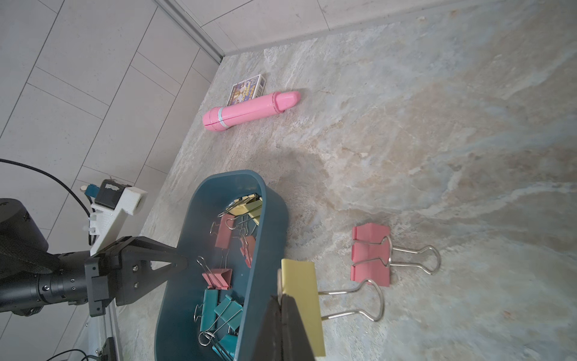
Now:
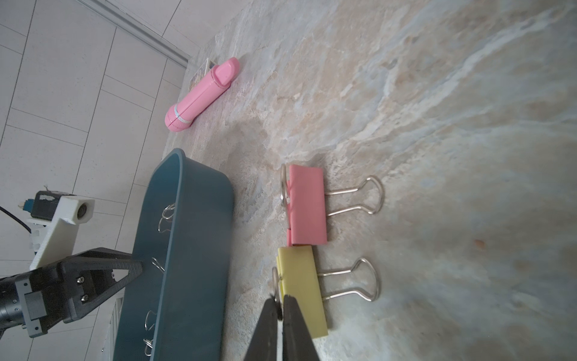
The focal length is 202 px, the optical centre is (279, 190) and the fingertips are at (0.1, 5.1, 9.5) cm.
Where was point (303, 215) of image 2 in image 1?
[377, 263]
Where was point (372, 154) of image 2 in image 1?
[433, 230]
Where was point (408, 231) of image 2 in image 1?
[457, 293]
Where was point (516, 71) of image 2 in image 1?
[545, 213]
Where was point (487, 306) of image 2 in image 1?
[508, 352]
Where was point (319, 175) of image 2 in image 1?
[387, 232]
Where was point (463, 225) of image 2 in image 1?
[497, 299]
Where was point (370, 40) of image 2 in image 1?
[440, 140]
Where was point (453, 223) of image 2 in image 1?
[491, 296]
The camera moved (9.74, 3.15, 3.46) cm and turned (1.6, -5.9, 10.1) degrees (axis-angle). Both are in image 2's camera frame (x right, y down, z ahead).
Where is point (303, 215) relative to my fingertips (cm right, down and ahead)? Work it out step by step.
In image 1: (377, 263)
Lens distortion: small
Without the rotation = (377, 263) rotated by (-1.6, 5.9, -10.1) degrees = (418, 253)
Shift in x = 418 − 303 = 115 px
Pixels from centre = 418 − 279 = 139 px
Depth = (focal length × move right − pixels from centre × move ahead) / shift = (202 × 9.74 − 139 × 3.46) / 115 = (1967.48 − 480.94) / 115 = 1486.54 / 115 = 12.9 cm
Right of the camera = (x − centre x) × depth / focal length = (303 − 279) × 12.9 / 202 = 1.5 cm
Down from the camera = (y − centre y) × depth / focal length = (215 − 190) × 12.9 / 202 = 1.6 cm
From the fingertips = (right, down, depth) − fingertips = (1.5, 1.6, 12.9) − (0.1, 5.1, 9.5) = (1.4, -3.5, 3.4) cm
Would closing now pinch that exact spot? no
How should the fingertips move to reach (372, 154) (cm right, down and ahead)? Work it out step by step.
In image 1: (433, 230)
Lens distortion: small
Without the rotation = (433, 230) rotated by (-1.6, 5.9, -10.1) degrees = (475, 208)
Shift in x = 475 − 372 = 103 px
Pixels from centre = 475 − 279 = 196 px
Depth = (focal length × move right − pixels from centre × move ahead) / shift = (202 × 9.74 − 196 × 3.46) / 103 = (1967.48 − 678.16) / 103 = 1289.32 / 103 = 12.5 cm
Right of the camera = (x − centre x) × depth / focal length = (372 − 279) × 12.5 / 202 = 5.8 cm
Down from the camera = (y − centre y) × depth / focal length = (154 − 190) × 12.5 / 202 = -2.2 cm
From the fingertips = (right, down, depth) − fingertips = (5.8, -2.2, 12.5) − (0.1, 5.1, 9.5) = (5.7, -7.3, 3.0) cm
Would closing now pinch that exact spot? no
